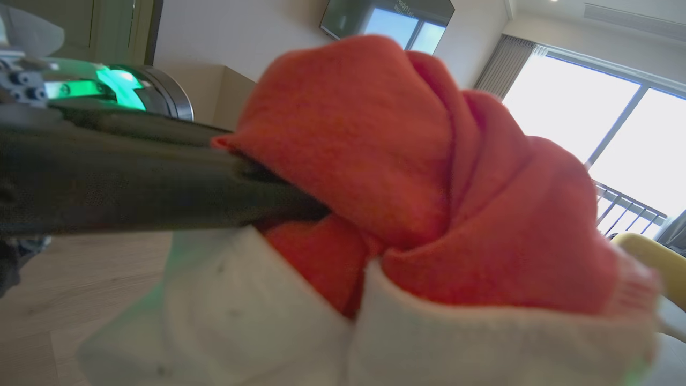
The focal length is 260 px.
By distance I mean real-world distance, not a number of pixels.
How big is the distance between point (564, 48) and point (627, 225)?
197.6 centimetres

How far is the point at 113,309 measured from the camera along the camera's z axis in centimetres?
59.2

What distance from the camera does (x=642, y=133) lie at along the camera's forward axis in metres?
2.561

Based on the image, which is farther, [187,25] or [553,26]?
[553,26]

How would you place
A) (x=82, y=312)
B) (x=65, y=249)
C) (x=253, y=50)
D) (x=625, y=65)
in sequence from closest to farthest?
(x=82, y=312) < (x=65, y=249) < (x=253, y=50) < (x=625, y=65)

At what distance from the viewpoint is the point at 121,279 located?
0.666m

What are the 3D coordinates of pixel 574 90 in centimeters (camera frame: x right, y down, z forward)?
(259.2, -114.3, 288.2)

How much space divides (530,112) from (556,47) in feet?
2.314

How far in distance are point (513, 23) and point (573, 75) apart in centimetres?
89.7

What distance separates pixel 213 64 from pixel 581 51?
11.612 ft

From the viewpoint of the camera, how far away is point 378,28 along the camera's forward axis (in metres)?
1.737

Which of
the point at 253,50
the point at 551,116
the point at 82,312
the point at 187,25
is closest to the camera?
the point at 82,312

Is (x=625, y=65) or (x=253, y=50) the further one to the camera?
(x=625, y=65)

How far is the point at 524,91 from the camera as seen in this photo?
315.7 centimetres

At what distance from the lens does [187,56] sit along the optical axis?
3.978ft

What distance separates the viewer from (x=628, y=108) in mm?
2610

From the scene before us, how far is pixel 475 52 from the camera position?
2.903 meters

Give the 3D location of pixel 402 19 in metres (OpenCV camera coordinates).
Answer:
(0.426, -1.235, 1.866)

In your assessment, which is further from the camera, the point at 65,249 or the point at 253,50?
the point at 253,50

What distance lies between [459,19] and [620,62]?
172.0cm

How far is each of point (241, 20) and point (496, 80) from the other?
2978mm

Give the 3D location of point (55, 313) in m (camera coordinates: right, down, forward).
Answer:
(-0.597, 0.251, 0.525)

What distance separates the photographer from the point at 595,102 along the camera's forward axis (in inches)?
109.55
